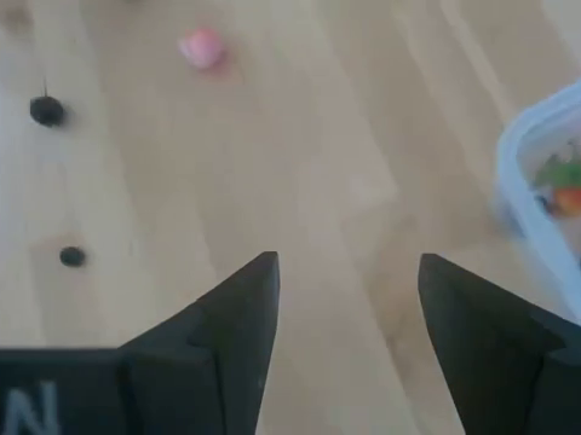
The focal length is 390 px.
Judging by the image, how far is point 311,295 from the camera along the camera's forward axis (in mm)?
262

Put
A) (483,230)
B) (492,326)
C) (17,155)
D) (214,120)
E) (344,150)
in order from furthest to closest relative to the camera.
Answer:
(17,155), (214,120), (344,150), (483,230), (492,326)

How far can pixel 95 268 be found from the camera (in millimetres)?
301

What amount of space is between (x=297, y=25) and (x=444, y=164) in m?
0.158

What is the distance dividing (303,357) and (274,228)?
0.088 meters

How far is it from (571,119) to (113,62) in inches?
13.27

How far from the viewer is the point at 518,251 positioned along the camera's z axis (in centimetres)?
23.9

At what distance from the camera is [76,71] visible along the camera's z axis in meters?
0.343

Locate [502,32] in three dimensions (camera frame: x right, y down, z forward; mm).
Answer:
(151, -132, 269)

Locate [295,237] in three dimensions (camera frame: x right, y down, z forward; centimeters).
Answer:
(0.4, 1.4, 27.3)

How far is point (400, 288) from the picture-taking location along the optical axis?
25.1 centimetres

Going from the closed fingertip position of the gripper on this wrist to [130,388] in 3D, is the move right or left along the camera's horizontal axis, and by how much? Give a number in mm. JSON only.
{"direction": "left", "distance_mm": 33}

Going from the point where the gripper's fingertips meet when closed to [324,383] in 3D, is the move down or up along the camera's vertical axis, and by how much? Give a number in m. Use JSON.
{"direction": "down", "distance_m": 0.088}

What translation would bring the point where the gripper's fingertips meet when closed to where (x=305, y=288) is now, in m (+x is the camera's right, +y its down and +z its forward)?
(-0.006, 0.029, 0.156)

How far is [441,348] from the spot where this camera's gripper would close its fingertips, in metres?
0.029

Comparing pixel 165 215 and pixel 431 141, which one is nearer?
pixel 431 141

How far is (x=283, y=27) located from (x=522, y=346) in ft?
0.995

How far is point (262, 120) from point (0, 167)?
0.230 meters

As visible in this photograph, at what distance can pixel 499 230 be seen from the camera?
0.801 ft

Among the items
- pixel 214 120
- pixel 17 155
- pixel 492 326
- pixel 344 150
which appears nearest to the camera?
pixel 492 326

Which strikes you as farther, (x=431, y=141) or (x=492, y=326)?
(x=431, y=141)

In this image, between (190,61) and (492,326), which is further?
(190,61)

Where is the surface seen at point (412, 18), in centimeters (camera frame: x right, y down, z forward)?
(9.1, -14.8, 28.6)

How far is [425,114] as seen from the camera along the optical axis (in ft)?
0.885

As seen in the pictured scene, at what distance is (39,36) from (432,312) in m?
0.415

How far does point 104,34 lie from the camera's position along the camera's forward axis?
345mm

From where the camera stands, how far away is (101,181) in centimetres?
31.6
